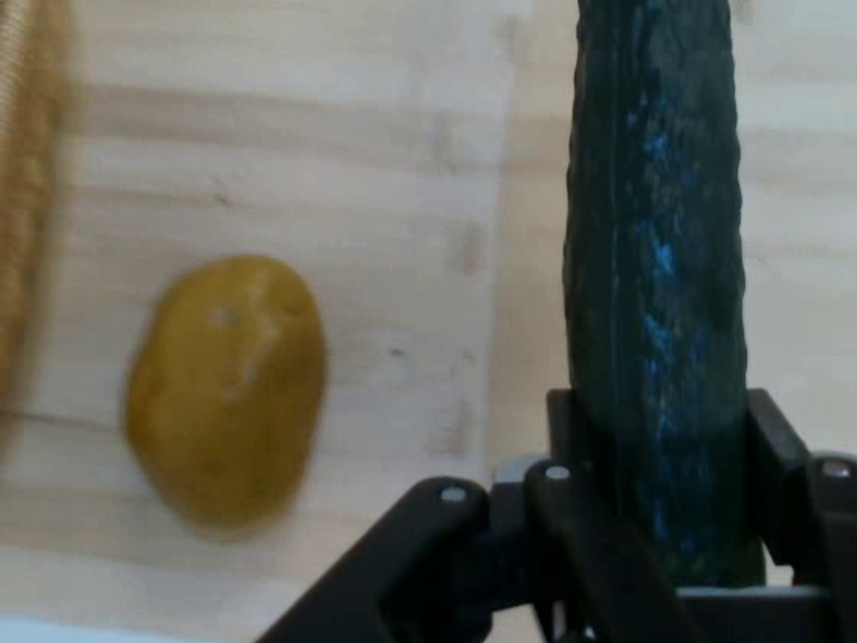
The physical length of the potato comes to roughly 91 mm.
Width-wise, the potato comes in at 63 mm.
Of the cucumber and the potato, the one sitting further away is the potato.
